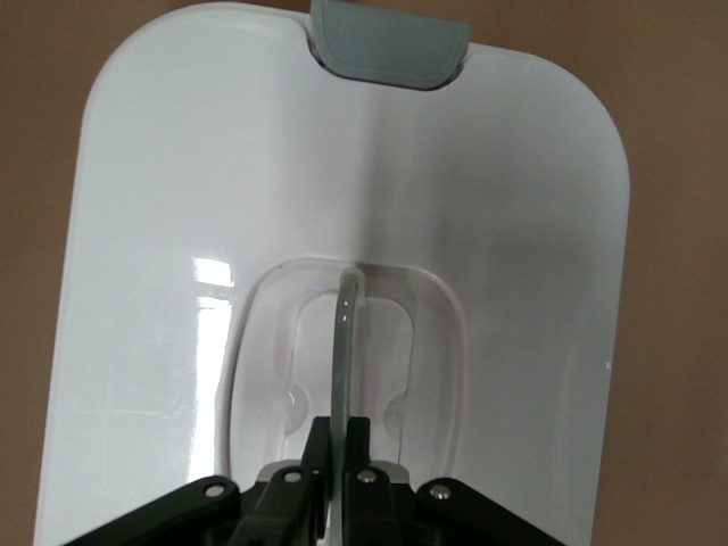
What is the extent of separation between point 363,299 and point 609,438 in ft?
0.959

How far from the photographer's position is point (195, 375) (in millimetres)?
183

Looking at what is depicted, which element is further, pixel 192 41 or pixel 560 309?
pixel 560 309

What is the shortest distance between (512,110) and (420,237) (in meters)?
0.069

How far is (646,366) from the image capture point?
0.362m

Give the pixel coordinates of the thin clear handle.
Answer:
(345, 341)

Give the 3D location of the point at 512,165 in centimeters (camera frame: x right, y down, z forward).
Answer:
(6.4, -5.0, 19.4)

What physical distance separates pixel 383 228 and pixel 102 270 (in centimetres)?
11.6

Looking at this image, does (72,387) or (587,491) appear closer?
(72,387)

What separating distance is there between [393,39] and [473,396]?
15.7cm

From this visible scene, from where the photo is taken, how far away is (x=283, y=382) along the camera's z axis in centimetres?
18.7

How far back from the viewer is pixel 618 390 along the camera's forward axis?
35.9cm

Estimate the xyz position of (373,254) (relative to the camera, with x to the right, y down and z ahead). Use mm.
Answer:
(3, -10, 189)

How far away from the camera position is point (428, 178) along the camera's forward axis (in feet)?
0.624

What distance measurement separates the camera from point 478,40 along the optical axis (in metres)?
0.308

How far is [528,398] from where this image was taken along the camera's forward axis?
19.8 centimetres

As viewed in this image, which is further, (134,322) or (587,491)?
(587,491)

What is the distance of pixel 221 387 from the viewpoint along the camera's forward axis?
18.4 cm
